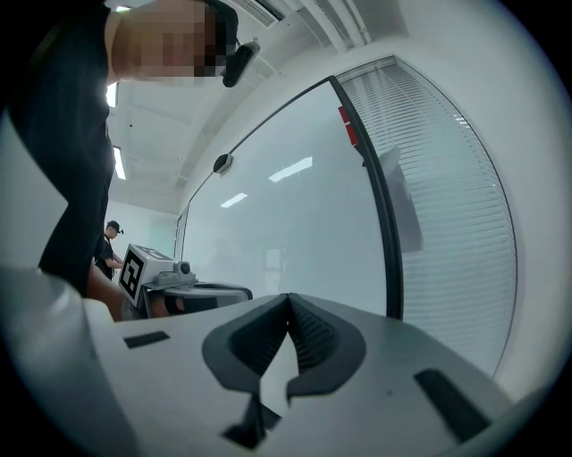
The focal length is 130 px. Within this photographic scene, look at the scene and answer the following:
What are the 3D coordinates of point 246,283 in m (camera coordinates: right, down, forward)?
(-0.110, 0.148, 0.333)

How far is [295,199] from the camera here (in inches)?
10.66

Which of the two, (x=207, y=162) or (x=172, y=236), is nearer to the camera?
(x=207, y=162)

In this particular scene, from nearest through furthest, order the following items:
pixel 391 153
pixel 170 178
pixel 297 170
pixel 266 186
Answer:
pixel 391 153
pixel 297 170
pixel 266 186
pixel 170 178

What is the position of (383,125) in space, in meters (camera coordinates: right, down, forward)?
(0.177, -0.188, 0.180)

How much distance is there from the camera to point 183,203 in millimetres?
3148

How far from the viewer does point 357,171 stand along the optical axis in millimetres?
194

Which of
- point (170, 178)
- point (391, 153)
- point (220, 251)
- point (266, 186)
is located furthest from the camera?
point (170, 178)

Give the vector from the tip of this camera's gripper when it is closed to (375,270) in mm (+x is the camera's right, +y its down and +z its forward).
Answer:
(126, 6, 52)

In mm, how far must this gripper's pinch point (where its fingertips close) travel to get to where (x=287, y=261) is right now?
154

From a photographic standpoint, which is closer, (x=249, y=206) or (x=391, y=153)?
(x=391, y=153)

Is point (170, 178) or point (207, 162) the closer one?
point (207, 162)

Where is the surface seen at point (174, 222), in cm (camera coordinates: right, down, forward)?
(-348.3, -14.8, 344.2)

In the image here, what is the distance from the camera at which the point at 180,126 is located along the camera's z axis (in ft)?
5.770

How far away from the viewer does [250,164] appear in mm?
412

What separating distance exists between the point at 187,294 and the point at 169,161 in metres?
4.064

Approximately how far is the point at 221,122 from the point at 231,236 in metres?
2.683

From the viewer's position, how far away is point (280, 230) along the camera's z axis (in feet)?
0.933

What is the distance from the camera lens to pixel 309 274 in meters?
0.225

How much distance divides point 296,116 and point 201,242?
0.674 m

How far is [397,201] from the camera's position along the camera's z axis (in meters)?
0.166

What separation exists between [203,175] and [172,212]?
254.3 centimetres

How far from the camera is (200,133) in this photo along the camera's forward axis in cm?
204.2

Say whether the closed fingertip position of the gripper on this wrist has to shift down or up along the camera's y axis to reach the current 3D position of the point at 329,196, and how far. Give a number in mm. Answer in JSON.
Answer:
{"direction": "up", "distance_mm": 106}

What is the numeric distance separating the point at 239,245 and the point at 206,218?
0.362 meters

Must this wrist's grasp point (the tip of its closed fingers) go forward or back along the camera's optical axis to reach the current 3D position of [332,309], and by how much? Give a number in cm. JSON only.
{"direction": "back", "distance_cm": 3.3}

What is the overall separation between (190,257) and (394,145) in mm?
1017
